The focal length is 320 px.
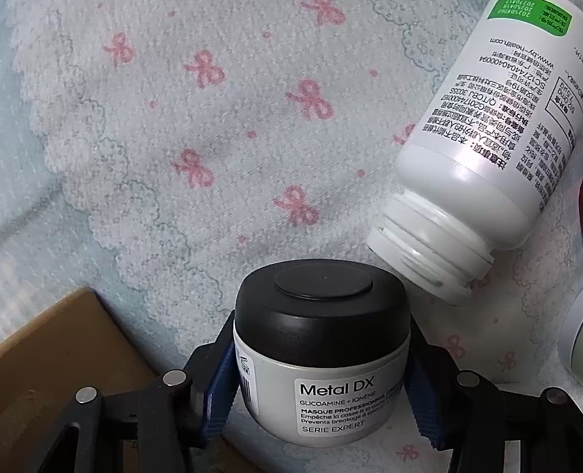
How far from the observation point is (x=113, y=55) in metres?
0.095

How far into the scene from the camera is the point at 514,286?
112 millimetres

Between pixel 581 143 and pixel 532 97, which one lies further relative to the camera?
pixel 581 143

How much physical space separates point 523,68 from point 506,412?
3.53 inches

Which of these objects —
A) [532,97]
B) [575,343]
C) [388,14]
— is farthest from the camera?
[575,343]

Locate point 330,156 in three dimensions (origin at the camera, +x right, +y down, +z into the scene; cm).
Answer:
(1.3, -2.7, 10.3)

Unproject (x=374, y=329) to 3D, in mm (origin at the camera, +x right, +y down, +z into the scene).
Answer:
(20, 22, 72)

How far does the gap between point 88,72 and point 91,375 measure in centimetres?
11.9

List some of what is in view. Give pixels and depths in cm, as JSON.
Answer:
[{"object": "black-lidded Metal DX jar", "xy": [323, 350], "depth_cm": 6.9}, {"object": "white pill bottle", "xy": [487, 150], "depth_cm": 6.3}, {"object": "cardboard box", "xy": [66, 371], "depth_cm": 8.6}]

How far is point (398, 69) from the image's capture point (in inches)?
3.71

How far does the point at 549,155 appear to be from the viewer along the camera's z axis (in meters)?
0.058

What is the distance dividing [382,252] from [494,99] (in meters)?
0.051

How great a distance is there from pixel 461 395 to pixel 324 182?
7.8cm

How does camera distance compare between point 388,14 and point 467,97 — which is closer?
point 467,97

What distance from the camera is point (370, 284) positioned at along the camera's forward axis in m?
0.085

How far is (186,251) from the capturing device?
4.47 inches

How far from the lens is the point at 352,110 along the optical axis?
0.324ft

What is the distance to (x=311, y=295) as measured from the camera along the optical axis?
7.9cm
